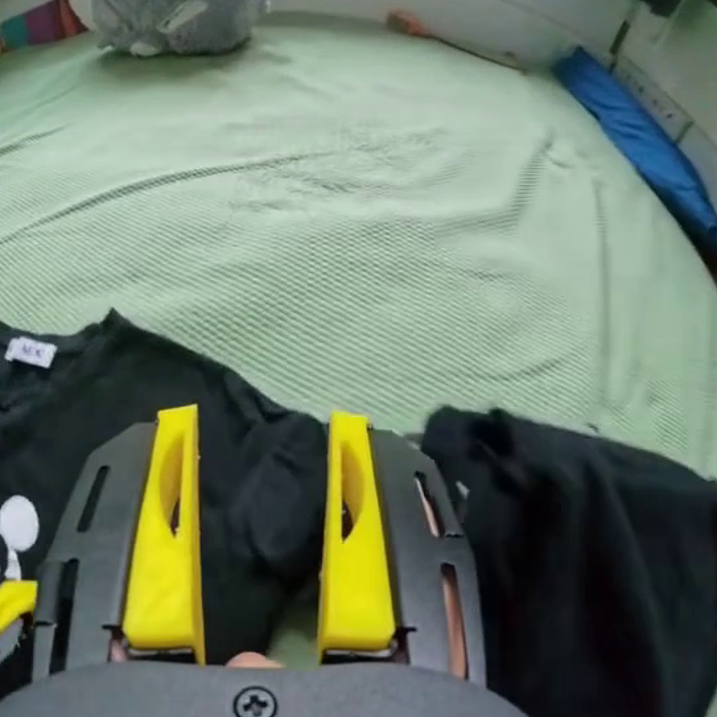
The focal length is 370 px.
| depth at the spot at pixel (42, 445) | 27.0 centimeters |
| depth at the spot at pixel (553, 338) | 43.9 centimeters |
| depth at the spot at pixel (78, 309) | 34.3 centimeters |
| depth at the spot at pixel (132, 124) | 53.9 centimeters |
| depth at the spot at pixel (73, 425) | 28.6 centimeters |
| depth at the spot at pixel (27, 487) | 24.9 centimeters |
